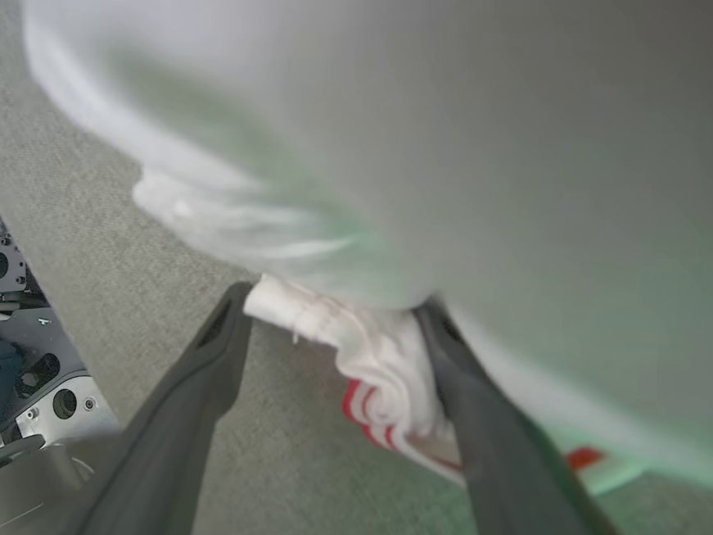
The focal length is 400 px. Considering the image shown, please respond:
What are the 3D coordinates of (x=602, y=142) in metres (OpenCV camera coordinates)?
(0.045, -0.023, 0.075)

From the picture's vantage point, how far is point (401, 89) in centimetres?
8.0

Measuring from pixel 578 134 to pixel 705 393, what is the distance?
54mm

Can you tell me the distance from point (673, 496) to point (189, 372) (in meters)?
0.097

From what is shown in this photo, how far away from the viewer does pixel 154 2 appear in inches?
3.49

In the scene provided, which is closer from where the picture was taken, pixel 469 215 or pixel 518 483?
pixel 518 483

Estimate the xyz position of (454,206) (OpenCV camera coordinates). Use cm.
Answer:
(2.0, -1.2, 8.2)

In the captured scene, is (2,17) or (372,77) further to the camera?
(2,17)

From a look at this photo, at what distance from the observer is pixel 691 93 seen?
71 millimetres

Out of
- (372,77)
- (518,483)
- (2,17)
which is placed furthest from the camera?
(2,17)

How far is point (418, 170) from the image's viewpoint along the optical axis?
0.082 metres

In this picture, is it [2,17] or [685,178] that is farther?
[2,17]

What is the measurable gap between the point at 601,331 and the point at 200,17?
4.26 inches

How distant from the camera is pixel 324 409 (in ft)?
0.314

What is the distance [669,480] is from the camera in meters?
0.079

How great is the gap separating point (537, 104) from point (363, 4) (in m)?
0.039

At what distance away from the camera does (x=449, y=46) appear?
0.077m

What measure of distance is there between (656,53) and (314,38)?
63 millimetres

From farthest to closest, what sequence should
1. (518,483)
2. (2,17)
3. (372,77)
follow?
(2,17), (372,77), (518,483)

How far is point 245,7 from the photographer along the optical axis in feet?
0.277

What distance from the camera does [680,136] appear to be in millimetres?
72

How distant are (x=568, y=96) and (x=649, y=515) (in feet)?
0.272

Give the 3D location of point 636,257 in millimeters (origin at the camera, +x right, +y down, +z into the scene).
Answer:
(52, -2, 76)
